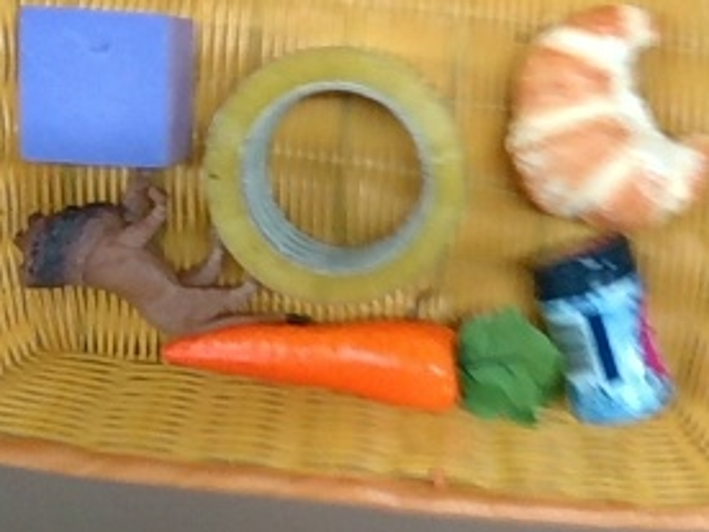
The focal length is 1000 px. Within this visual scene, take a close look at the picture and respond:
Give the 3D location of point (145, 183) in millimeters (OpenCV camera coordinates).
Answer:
(-96, -37, 472)

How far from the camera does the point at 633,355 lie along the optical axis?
16.85 inches

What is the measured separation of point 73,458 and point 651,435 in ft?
0.87

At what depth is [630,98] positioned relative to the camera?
1.376 feet

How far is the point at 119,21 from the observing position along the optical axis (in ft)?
1.34

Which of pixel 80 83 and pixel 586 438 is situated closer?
pixel 80 83

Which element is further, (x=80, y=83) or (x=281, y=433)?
(x=281, y=433)

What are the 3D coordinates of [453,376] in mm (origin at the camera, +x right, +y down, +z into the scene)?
(45, 50, 447)

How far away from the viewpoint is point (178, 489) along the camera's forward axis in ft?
1.68

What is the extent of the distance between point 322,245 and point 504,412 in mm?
115

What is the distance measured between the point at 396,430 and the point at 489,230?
0.10m

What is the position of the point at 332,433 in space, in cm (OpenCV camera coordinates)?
(-0.9, 7.7, 45.8)

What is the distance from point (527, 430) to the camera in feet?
1.50

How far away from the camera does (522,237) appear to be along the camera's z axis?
46.7 centimetres

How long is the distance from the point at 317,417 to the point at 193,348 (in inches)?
2.61

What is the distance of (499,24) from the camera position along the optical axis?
452mm

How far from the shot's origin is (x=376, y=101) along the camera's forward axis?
0.47 meters

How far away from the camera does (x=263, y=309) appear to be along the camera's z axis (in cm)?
48.3

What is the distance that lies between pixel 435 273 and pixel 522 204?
5.3 cm

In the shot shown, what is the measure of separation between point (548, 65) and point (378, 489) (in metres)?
0.20

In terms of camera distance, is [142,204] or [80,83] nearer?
[80,83]
